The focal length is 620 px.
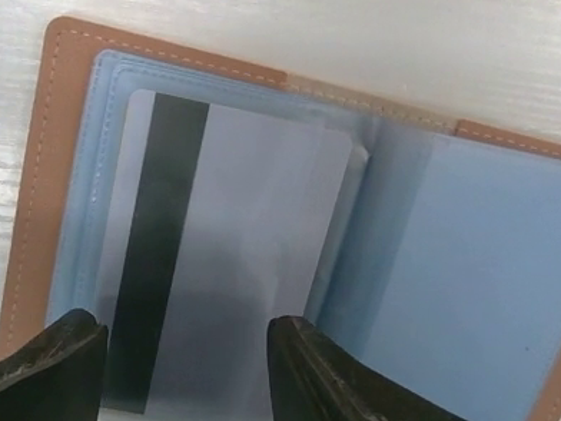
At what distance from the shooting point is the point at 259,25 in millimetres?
152

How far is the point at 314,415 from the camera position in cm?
9.9

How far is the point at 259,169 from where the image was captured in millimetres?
158

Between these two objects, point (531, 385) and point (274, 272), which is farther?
point (531, 385)

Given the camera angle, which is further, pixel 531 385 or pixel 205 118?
pixel 531 385

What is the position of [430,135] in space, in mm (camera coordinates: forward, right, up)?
(161, 36, 18)

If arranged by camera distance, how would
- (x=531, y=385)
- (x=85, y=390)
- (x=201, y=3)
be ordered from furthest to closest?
(x=531, y=385), (x=201, y=3), (x=85, y=390)

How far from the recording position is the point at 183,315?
16.4cm

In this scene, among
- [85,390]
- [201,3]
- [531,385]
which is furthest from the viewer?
[531,385]

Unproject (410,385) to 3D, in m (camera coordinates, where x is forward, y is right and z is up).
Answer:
(0.179, 0.036, -0.050)

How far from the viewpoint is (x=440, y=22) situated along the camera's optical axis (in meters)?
0.157

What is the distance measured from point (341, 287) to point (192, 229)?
42 mm

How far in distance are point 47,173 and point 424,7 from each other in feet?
0.330

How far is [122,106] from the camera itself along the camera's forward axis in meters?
0.151

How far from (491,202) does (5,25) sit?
0.129 metres

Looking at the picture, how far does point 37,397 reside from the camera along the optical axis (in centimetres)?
8.7

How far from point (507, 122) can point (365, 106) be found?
36 mm

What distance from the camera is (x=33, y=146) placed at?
0.497ft

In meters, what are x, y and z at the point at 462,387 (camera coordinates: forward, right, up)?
(0.183, 0.052, -0.051)

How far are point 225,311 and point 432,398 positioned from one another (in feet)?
0.219

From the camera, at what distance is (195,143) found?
0.154 metres

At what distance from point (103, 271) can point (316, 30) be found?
81mm
